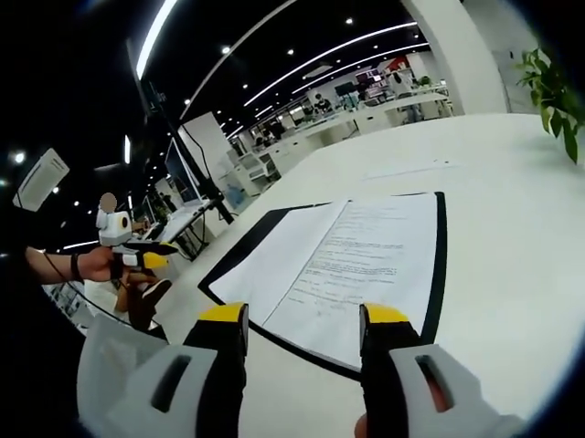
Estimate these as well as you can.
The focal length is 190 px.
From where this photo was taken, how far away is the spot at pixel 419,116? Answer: Its depth is about 331.3 cm.
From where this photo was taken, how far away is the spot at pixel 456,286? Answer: Its depth is about 15.0 cm.
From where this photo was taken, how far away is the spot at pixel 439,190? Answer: Its depth is about 29.1 cm.
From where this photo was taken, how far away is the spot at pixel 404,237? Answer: Its depth is about 24.2 cm.
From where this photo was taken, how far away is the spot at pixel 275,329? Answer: Its depth is about 21.4 cm.
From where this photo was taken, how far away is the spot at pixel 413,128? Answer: Its depth is about 69.4 cm.
